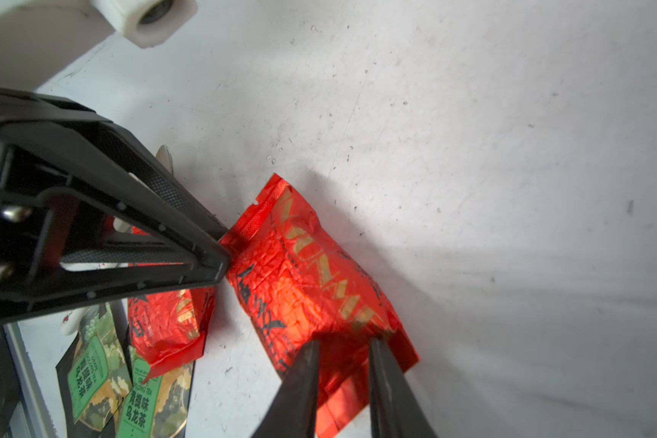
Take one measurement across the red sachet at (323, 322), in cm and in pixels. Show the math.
Real size ≈ 8.7 cm
Edges: (250, 206), (368, 391)
Size in the image = √((368 − 250)² + (391 − 206)²) = 219 px
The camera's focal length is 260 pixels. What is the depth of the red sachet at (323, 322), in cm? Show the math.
Distance = focal length × real size / size in the image = 260 × 8.7 / 219 = 10.3 cm
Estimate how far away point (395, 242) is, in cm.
11.4
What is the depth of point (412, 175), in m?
0.115
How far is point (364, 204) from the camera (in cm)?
12.3
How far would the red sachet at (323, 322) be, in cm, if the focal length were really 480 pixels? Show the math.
Distance = focal length × real size / size in the image = 480 × 8.7 / 219 = 19.1 cm
